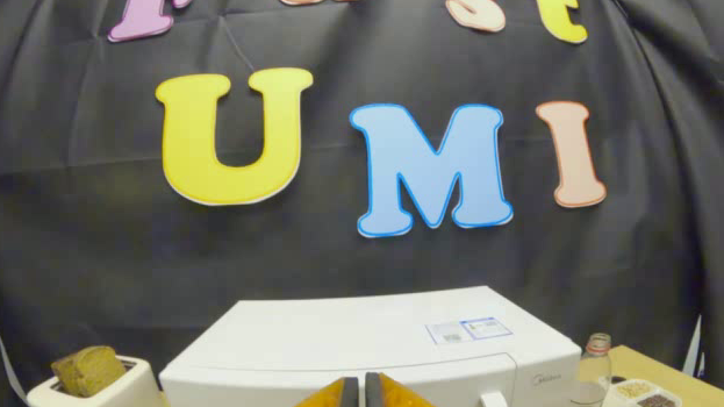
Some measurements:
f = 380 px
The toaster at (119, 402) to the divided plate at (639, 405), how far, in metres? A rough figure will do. I get 0.86m.
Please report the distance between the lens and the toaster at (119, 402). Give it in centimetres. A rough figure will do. It's about 37cm away.
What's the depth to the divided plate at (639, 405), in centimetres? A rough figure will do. Its depth is about 43cm.
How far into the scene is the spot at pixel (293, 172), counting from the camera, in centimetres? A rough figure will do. That's 77cm.
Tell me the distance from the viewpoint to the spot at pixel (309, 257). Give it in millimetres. Estimated at 769mm.
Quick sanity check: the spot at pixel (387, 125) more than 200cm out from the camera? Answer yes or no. no
